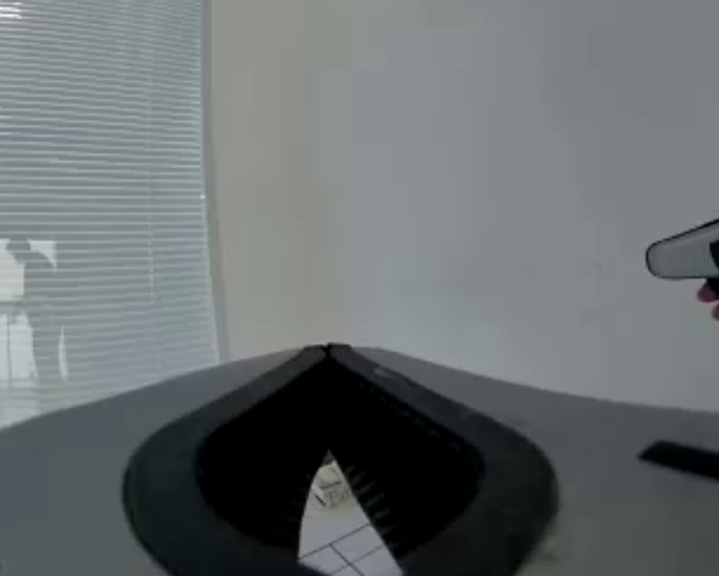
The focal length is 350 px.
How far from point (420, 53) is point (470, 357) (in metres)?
0.617

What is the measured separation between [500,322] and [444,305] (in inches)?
4.85

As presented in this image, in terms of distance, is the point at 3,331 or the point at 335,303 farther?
the point at 335,303

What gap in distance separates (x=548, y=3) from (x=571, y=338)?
526 mm

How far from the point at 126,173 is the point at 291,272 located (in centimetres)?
52.6

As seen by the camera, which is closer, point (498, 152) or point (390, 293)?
point (498, 152)

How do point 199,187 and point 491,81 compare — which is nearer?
point 491,81

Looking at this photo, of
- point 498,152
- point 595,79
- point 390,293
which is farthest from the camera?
point 390,293

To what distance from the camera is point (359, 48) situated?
76.5 centimetres

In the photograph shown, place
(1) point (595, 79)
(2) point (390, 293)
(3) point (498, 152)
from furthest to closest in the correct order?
(2) point (390, 293) → (3) point (498, 152) → (1) point (595, 79)

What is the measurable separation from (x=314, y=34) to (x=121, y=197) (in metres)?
0.748

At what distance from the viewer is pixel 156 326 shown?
81.7 centimetres

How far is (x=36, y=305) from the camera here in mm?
640

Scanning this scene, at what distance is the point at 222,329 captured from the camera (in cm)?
91.4

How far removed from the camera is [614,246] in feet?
1.500

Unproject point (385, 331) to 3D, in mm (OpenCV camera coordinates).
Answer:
(60, 102, 859)

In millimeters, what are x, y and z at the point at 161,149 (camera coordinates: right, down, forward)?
(-519, -339, 790)

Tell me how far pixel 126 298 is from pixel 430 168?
2.493ft

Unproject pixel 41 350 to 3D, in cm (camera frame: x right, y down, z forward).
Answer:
(-70.2, 19.1, 65.2)

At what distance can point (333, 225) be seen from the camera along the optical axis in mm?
963

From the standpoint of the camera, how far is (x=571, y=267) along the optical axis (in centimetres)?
51.2

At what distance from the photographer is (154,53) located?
74.0 centimetres

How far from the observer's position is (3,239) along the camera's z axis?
0.578 metres
